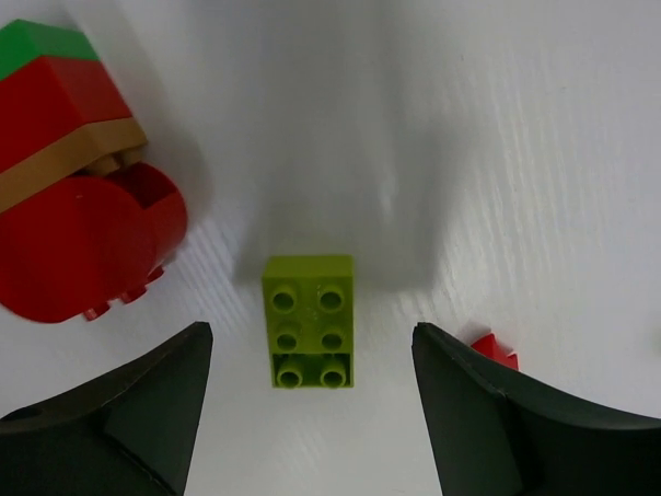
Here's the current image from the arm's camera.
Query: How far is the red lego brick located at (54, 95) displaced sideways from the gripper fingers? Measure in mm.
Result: left: 70 mm
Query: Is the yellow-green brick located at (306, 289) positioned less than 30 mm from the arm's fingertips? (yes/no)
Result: yes
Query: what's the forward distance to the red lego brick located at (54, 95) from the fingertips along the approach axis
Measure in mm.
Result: 32 mm
